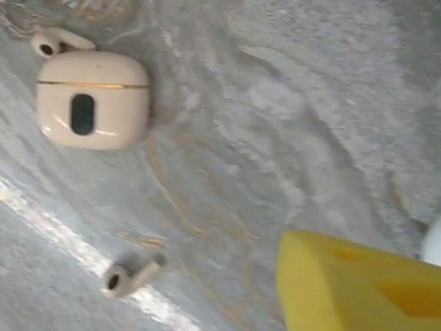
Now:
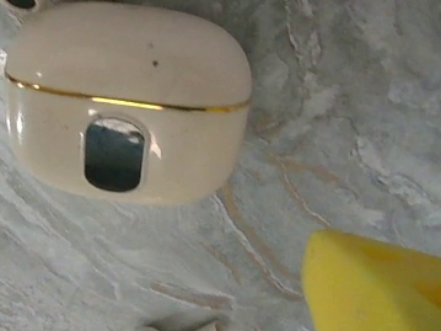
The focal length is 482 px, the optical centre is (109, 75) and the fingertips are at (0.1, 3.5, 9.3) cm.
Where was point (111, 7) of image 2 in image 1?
[86, 52]
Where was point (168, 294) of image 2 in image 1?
[127, 240]
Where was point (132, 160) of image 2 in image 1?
[90, 114]
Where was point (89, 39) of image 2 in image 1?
[73, 60]
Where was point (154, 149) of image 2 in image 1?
[99, 107]
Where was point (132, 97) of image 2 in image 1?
[89, 81]
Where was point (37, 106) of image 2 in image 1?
[48, 91]
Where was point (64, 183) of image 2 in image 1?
[60, 135]
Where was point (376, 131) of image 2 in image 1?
[222, 115]
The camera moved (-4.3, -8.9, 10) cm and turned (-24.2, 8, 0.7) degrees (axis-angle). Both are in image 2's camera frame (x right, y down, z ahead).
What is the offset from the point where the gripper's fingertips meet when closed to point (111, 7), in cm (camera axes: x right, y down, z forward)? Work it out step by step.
In image 1: (86, 52)
Lens distortion: small
Without the rotation = (86, 52) rotated by (24.2, -8, -0.7) degrees = (8, -172)
Shift in y = -172 - 7 = -179 px
Pixels from centre = -172 - 75 = -247 px
Depth = (focal length × move down - pixels from centre × move ahead) / shift = (482 × (-8.9) - (-247) × 10) / (-179) = (-4289.8 - (-2470)) / (-179) = -1819.8 / (-179) = 10.2 cm
Right of the camera = (x - centre x) × depth / focal length = (111 - 109) × 10.2 / 482 = 0.0 cm
Down from the camera = (y - centre y) × depth / focal length = (7 - 75) × 10.2 / 482 = -1.4 cm
From the fingertips = (right, down, depth) - fingertips = (0.0, -1.4, 10.2) - (0.1, 3.5, 9.3) = (-0.1, -4.9, 0.9) cm
Would the fingertips close on that exact spot? no
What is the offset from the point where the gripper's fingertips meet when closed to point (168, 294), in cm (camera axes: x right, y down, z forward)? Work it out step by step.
In image 1: (127, 240)
Lens distortion: small
Without the rotation = (127, 240) rotated by (24.2, -8, -0.7) degrees = (60, 30)
Shift in y = 30 - 294 = -264 px
Pixels from centre = 30 - 75 = -45 px
Depth = (focal length × move down - pixels from centre × move ahead) / shift = (482 × (-8.9) - (-45) × 10) / (-264) = (-4289.8 - (-450)) / (-264) = -3839.8 / (-264) = 14.5 cm
Right of the camera = (x - centre x) × depth / focal length = (168 - 109) × 14.5 / 482 = 1.8 cm
Down from the camera = (y - centre y) × depth / focal length = (294 - 75) × 14.5 / 482 = 6.6 cm
From the fingertips = (right, down, depth) - fingertips = (1.8, 6.6, 14.5) - (0.1, 3.5, 9.3) = (1.7, 3.1, 5.2) cm
Would the fingertips close on that exact spot? no
